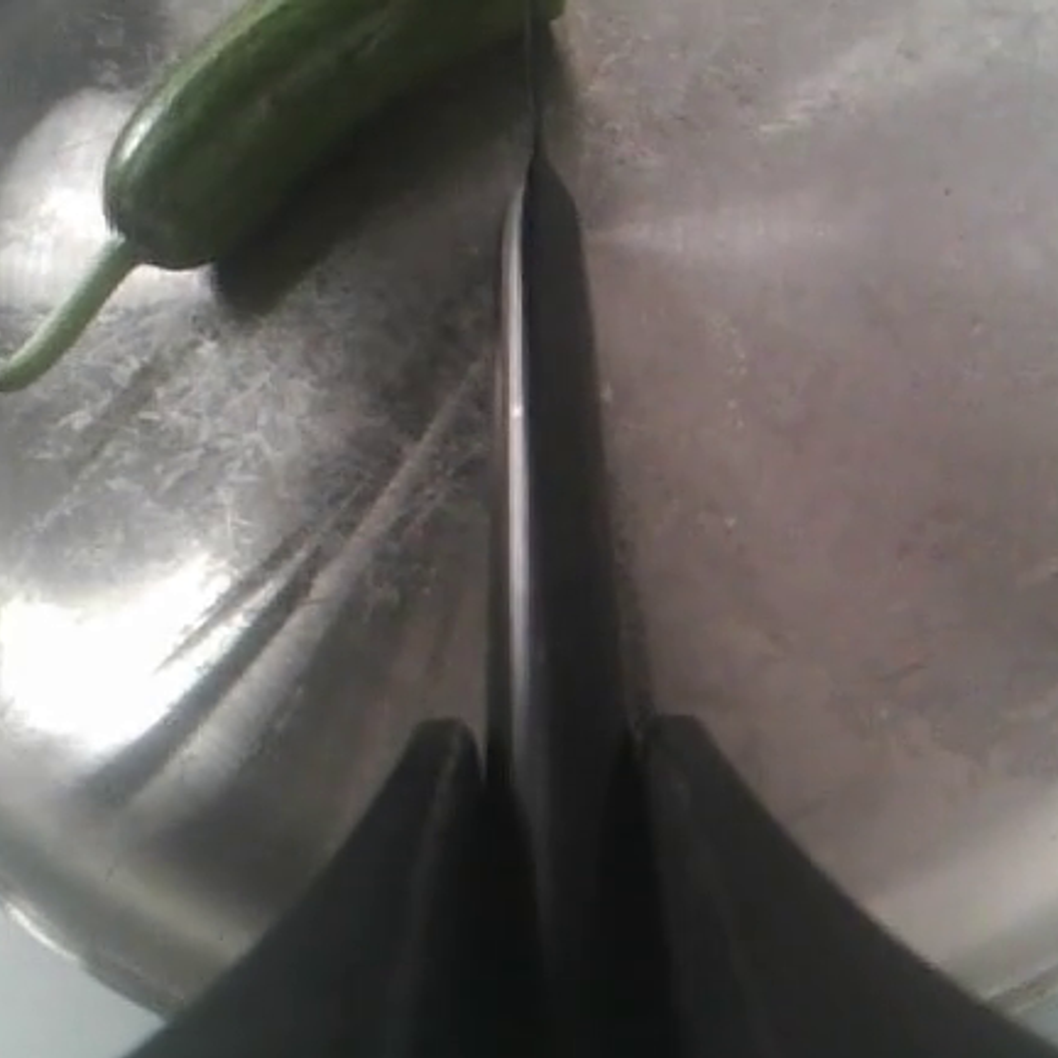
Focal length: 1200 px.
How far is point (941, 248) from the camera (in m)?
0.189
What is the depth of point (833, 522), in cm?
17.5
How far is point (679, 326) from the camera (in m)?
0.189
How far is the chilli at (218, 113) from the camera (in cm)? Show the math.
True size: about 2.5 cm
Edge pixels: (182, 63), (283, 204)
Apparent size = sqrt((283 - 182)^2 + (204 - 63)^2) = 173 px
Depth = focal length * true size / apparent size = 1200 * 2.5 / 173 = 17.3 cm
